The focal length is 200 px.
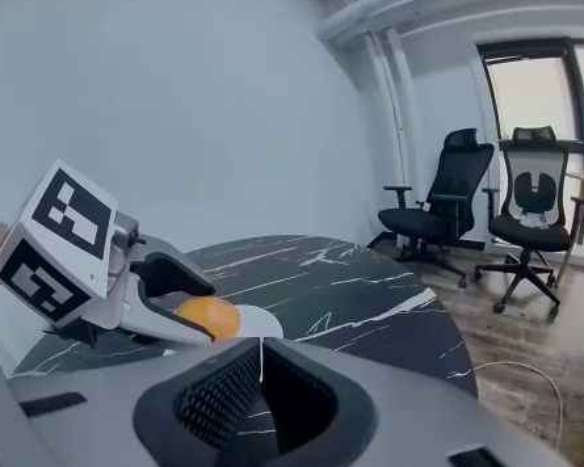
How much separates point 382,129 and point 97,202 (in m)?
2.218

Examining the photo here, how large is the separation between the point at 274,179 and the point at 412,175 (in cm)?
127.9

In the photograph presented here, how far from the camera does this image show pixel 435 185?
1.486 metres

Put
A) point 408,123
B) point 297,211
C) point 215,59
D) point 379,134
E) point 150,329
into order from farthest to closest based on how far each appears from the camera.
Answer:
point 379,134, point 408,123, point 297,211, point 215,59, point 150,329

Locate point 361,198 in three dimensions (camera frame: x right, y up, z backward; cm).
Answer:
(64.9, 32.3, -181.7)

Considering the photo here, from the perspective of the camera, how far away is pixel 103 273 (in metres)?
0.091

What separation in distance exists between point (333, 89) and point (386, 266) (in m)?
1.683

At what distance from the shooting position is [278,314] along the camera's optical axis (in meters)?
0.271

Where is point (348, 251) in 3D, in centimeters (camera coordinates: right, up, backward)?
(12.4, -3.8, -43.2)

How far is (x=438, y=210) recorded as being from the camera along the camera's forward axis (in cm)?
141.5

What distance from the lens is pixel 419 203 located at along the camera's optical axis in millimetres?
1578

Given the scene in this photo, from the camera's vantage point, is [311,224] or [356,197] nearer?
[311,224]

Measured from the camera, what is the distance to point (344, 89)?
1575 millimetres

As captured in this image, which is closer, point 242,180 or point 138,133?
point 138,133

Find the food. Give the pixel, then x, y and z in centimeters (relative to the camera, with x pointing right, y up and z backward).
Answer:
(209, 316), at (-8.3, -8.6, -18.1)

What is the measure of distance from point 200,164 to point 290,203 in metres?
0.568

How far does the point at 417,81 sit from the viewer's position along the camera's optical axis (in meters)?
1.396

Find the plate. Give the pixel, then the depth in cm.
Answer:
(256, 324), 24.0 cm

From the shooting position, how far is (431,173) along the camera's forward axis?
1.632 metres
